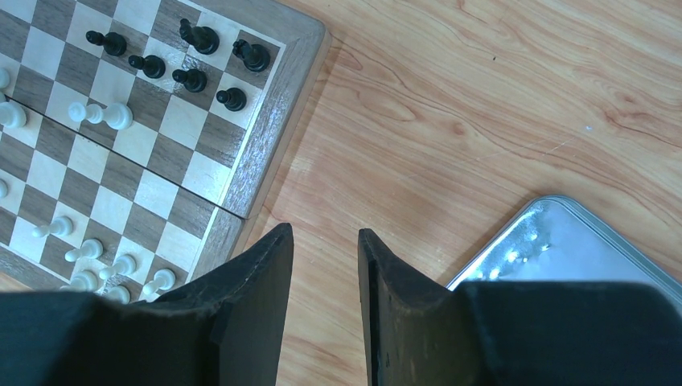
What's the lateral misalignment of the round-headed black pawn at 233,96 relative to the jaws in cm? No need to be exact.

6 to the left

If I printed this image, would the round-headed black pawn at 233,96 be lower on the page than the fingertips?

No.

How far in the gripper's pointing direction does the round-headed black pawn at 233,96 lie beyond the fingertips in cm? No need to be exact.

11

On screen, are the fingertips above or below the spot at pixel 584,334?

Above.

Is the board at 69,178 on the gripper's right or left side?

left

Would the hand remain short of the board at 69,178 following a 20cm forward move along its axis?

No.

